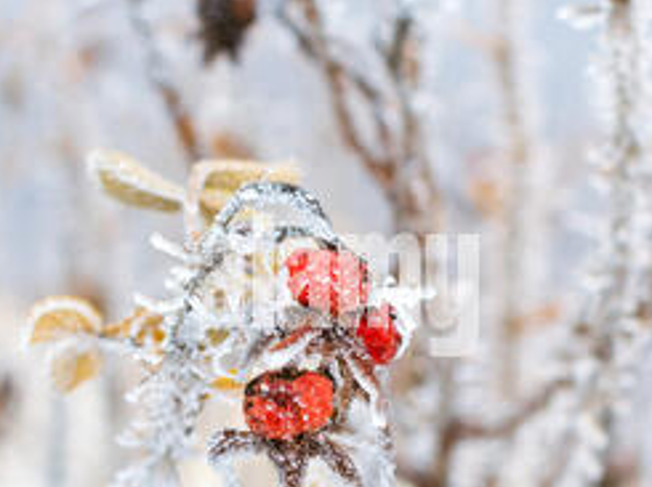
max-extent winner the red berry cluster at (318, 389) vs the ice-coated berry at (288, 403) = The red berry cluster
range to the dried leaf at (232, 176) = 0.265m
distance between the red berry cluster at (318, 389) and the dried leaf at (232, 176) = 0.053m
